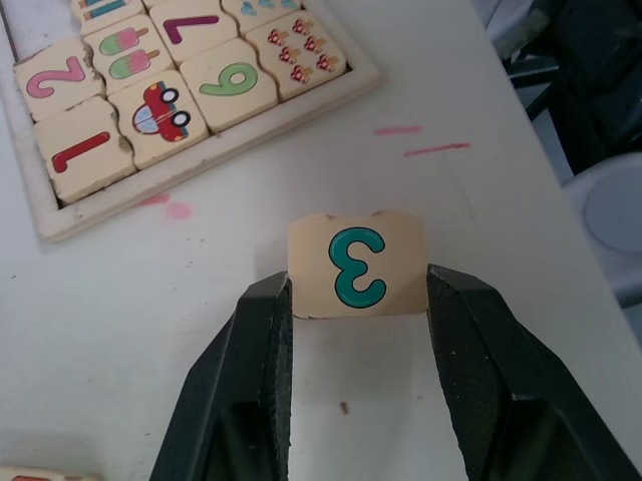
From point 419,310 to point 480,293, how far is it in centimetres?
2.2

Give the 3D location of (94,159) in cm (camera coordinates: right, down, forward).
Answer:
(-7.5, -2.6, 13.0)

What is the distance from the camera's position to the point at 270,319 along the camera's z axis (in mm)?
74

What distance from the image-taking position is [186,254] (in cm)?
12.2

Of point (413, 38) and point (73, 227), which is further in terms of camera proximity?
point (413, 38)

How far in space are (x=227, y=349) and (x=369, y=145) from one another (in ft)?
0.29

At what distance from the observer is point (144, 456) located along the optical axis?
10.1cm

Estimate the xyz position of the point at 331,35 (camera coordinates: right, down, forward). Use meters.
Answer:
(0.004, -0.079, 0.152)

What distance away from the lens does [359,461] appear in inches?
3.84

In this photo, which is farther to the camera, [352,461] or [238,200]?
[238,200]

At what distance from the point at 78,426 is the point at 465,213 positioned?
0.13 meters

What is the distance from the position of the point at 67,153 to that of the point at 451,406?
0.457 ft

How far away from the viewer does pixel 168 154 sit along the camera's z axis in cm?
13.2

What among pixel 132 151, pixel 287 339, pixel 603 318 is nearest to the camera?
pixel 287 339

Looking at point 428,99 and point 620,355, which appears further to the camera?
point 428,99

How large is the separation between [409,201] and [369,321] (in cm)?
4.0

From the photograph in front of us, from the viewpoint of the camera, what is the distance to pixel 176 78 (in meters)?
0.14

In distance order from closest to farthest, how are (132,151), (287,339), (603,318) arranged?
1. (287,339)
2. (603,318)
3. (132,151)

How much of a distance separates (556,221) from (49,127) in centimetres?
17.4

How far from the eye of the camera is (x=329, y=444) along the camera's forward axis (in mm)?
99

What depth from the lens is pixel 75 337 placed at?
0.373 feet

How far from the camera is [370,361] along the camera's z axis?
10.7 centimetres

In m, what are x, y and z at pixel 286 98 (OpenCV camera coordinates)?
(-0.012, -0.050, 0.141)
